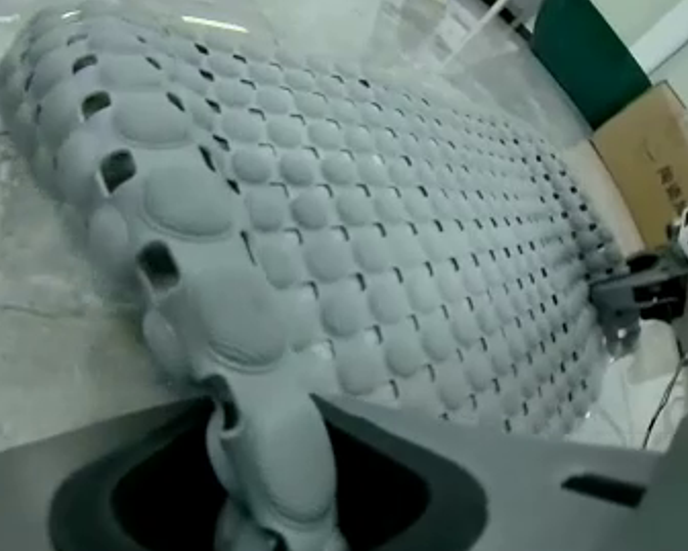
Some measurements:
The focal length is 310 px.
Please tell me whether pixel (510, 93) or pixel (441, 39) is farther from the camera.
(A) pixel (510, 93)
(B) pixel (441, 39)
A

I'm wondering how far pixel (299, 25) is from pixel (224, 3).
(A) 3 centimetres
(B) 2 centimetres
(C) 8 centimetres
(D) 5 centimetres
C

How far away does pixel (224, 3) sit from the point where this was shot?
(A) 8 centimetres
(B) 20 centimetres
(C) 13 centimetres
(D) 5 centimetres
B

